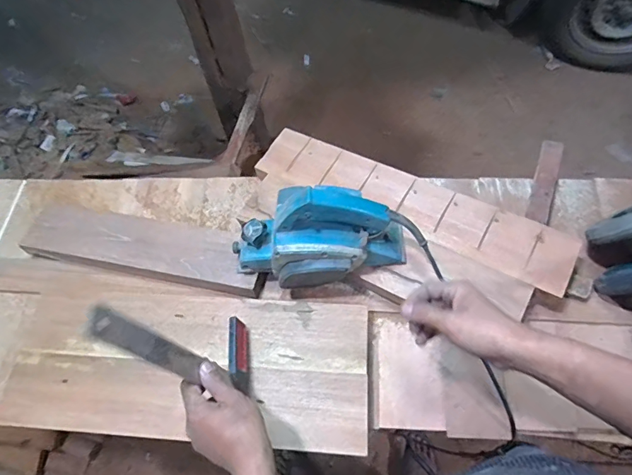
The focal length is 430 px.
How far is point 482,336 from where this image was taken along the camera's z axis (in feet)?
1.44

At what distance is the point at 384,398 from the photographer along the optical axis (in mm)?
674

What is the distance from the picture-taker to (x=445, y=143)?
1.97m

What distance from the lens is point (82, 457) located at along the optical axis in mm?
1338

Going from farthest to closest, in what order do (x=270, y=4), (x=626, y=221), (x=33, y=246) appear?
(x=270, y=4) → (x=33, y=246) → (x=626, y=221)

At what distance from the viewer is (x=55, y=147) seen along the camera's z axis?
177.9 cm

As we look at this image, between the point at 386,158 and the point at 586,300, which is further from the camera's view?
the point at 386,158

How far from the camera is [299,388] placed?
2.130ft

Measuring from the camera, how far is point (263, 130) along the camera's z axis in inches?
60.36

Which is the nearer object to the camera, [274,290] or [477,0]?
[274,290]

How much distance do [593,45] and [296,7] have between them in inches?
57.46

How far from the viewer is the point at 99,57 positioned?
92.31 inches

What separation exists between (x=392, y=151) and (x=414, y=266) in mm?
1546

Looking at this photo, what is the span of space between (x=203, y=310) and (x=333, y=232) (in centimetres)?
26.0

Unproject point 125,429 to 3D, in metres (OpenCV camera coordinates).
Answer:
(-0.286, 0.287, 0.642)

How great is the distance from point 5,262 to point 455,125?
180.1 centimetres

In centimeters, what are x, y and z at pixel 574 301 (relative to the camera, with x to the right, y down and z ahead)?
(42.3, 10.5, 70.1)

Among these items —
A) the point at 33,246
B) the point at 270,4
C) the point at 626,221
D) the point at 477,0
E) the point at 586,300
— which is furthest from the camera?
the point at 270,4

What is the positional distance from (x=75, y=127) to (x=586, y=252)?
1.91 m

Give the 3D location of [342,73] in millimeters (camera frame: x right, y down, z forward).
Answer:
(136, -830, 2174)

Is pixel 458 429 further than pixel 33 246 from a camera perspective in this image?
No

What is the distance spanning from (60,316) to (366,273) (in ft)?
1.69

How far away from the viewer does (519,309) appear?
0.64m
